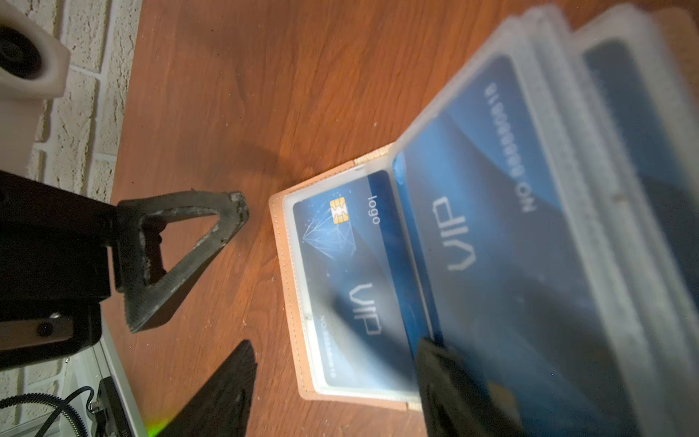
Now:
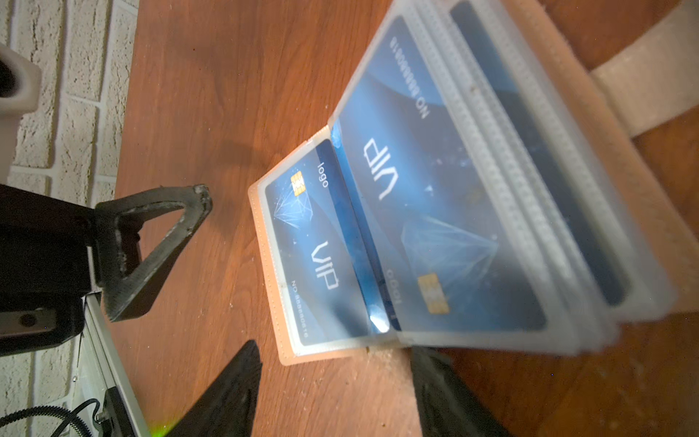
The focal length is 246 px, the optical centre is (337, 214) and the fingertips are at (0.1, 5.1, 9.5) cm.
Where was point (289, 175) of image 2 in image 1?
[328, 199]
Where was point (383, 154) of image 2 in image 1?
[458, 223]
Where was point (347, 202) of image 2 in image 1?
[403, 249]
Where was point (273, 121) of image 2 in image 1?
[306, 129]
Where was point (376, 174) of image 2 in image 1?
[447, 241]
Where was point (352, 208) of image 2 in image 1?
[410, 260]
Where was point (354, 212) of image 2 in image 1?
[411, 265]
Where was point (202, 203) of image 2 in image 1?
[239, 213]
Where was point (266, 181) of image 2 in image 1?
[295, 197]
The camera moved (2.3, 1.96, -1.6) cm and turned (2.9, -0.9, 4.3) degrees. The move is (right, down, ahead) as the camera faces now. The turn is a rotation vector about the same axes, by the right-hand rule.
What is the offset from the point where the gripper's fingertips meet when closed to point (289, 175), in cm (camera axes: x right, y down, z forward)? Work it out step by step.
Same point in image 1: (328, 199)
Lens distortion: small
With the camera's turn undone = (328, 199) rotated by (-2.9, 0.9, -4.3) degrees = (331, 212)
Disparity in x = 331 - 289 = 42 px
Pixels from centre = 331 - 337 = -6 px
Depth = (focal length * move right - pixels from centre * move ahead) / disparity = (246 * 2.3 - (-6) * (-1.6)) / 42 = (565.8 - 9.6) / 42 = 556.2 / 42 = 13.2 cm
Right of the camera ~ -2.6 cm
Down from the camera ~ -1.9 cm
Offset = (right, down, depth) - fingertips = (-2.6, -1.9, 13.2) - (0.1, 5.1, 9.5) = (-2.7, -7.0, 3.7) cm
Would the fingertips close on that exact spot? no
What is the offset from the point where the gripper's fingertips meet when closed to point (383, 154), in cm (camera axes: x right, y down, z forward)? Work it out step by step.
Same point in image 1: (458, 223)
Lens distortion: small
With the camera's turn undone = (458, 223) rotated by (-2.9, 0.9, -4.3) degrees = (464, 226)
Disparity in x = 464 - 383 = 81 px
Pixels from centre = 464 - 337 = 127 px
Depth = (focal length * move right - pixels from centre * move ahead) / disparity = (246 * 2.3 - 127 * (-1.6)) / 81 = (565.8 - (-203.2)) / 81 = 769 / 81 = 9.5 cm
Right of the camera = (x - centre x) * depth / focal length = (383 - 337) * 9.5 / 246 = 1.8 cm
Down from the camera = (y - centre y) * depth / focal length = (154 - 214) * 9.5 / 246 = -2.3 cm
Offset = (right, down, depth) - fingertips = (1.8, -2.3, 9.5) - (0.1, 5.1, 9.5) = (1.7, -7.4, 0.0) cm
Would the fingertips close on that exact spot? no
